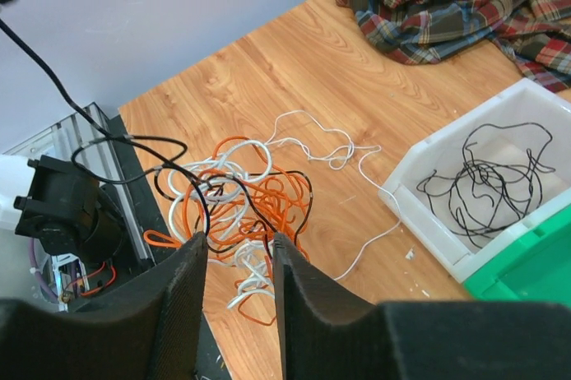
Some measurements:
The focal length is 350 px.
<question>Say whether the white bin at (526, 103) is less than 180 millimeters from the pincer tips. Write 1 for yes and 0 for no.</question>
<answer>0</answer>
